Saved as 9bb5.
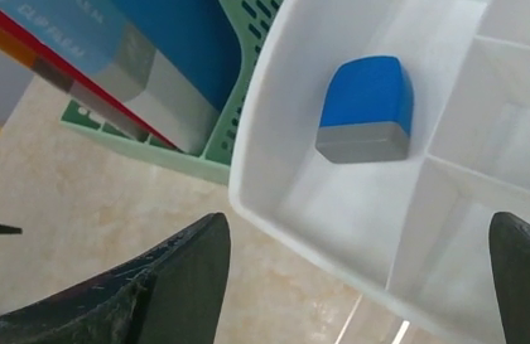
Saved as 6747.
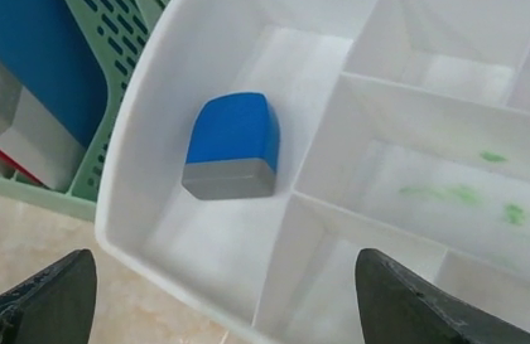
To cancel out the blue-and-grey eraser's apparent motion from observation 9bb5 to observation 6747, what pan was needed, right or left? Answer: Left
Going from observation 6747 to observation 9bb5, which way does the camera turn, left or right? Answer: Left
